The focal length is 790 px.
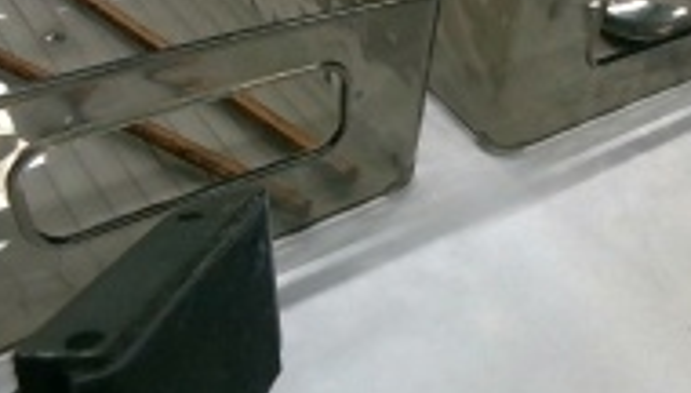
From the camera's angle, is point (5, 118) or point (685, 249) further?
point (685, 249)

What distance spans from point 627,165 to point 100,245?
0.181 meters

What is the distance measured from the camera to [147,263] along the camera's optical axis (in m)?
0.085

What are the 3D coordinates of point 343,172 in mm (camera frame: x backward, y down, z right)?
(-243, -7, 1)

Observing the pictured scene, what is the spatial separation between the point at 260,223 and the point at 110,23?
9.74 inches

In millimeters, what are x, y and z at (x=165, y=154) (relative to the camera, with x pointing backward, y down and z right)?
(-273, -14, -56)

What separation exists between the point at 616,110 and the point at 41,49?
217 mm

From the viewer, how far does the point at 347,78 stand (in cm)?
21.8

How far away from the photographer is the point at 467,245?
25.0cm

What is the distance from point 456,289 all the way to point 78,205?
0.379ft

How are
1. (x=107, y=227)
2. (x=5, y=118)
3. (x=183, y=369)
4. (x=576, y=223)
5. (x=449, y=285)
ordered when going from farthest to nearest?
(x=576, y=223), (x=449, y=285), (x=107, y=227), (x=5, y=118), (x=183, y=369)

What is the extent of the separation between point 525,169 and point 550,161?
1.2cm

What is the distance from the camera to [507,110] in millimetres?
269

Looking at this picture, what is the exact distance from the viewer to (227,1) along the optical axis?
344mm

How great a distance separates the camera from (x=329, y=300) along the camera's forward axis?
23.3 centimetres

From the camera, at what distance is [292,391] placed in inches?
8.31

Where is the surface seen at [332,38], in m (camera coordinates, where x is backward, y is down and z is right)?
(-0.206, -0.041, -0.002)

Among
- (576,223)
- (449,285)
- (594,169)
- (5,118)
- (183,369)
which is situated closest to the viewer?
(183,369)

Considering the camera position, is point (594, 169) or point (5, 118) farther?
point (594, 169)

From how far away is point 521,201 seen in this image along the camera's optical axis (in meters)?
0.266

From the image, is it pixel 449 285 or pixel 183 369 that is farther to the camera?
pixel 449 285

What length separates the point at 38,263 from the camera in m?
0.203

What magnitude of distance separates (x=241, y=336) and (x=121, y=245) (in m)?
0.127
